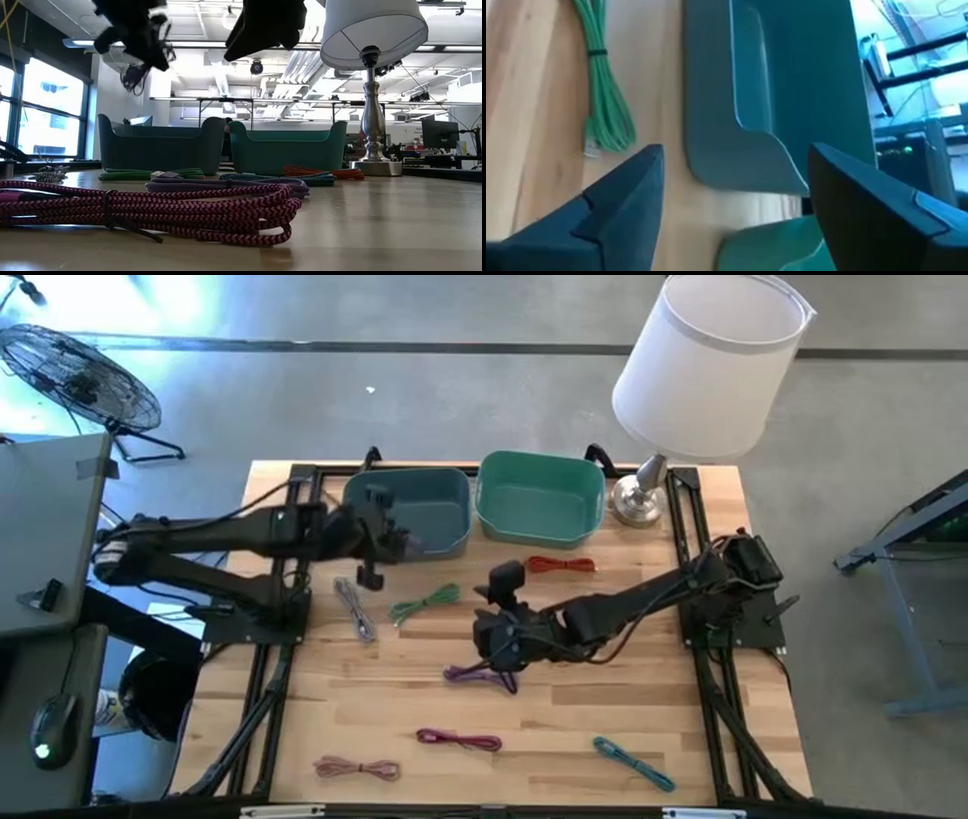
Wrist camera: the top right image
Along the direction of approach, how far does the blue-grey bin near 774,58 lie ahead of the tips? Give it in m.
0.396
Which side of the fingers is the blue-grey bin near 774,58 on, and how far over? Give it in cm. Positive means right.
8.2
